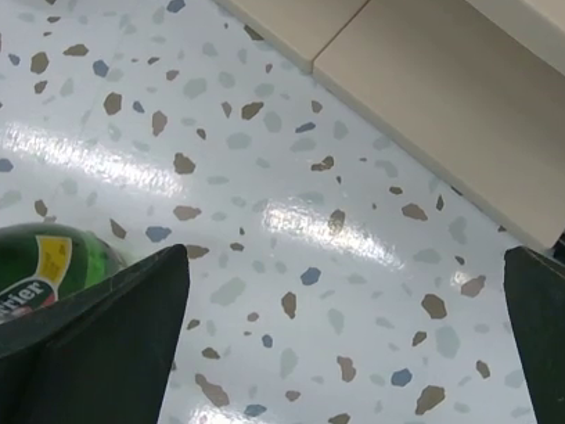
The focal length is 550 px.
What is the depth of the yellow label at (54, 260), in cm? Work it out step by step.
Actual size ≈ 2.8 cm
Edges: (54, 237), (54, 286)
Size in pixels = 286 - 237 = 49 px
Depth = focal length * actual size / size in pixels = 550 * 2.8 / 49 = 31.4 cm
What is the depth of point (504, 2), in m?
0.22
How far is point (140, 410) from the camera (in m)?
0.12
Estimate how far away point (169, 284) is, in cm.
13.3
